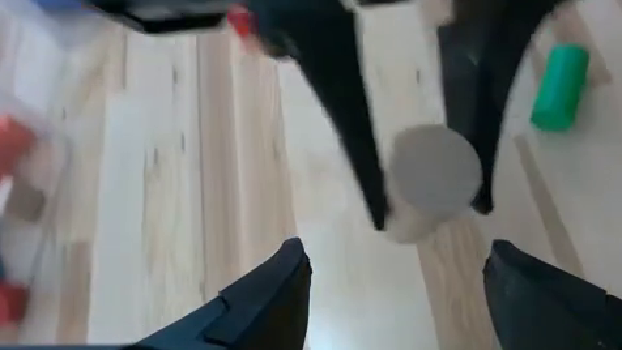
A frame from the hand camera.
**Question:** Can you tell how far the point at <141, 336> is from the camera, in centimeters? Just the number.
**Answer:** 32.8

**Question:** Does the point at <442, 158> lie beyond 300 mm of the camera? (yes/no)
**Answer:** no

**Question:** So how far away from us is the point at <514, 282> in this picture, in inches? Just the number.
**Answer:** 3.3

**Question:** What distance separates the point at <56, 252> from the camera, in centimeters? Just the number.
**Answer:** 37.9

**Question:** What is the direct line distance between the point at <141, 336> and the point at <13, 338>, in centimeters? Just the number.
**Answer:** 11.3

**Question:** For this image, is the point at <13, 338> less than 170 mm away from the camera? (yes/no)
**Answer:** no

